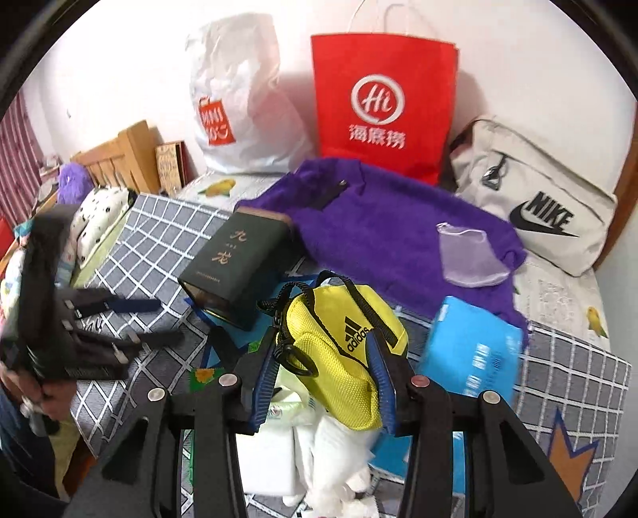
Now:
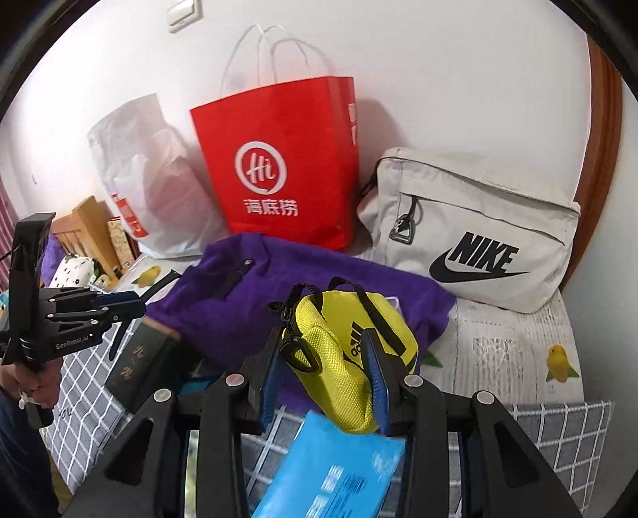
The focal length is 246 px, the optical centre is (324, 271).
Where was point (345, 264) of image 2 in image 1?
[440, 199]
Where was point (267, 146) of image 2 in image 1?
[391, 82]
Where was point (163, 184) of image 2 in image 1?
[266, 96]
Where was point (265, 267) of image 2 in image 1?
[362, 190]
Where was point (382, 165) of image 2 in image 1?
[478, 125]
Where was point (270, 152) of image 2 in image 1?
[391, 87]
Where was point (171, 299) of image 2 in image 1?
[267, 199]
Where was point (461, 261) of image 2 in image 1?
[533, 213]
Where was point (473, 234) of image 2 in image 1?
[544, 194]
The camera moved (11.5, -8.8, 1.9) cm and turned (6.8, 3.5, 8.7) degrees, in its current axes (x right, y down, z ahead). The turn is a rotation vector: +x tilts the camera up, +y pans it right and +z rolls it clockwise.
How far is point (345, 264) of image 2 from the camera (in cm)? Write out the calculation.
In image 1: (440, 199)
Lens distortion: too large to triangulate
Estimated depth ≈ 34.9 cm
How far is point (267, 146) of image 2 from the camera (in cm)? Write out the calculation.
In image 1: (391, 82)
Lens distortion: too large to triangulate
Estimated depth ≈ 29.3 cm
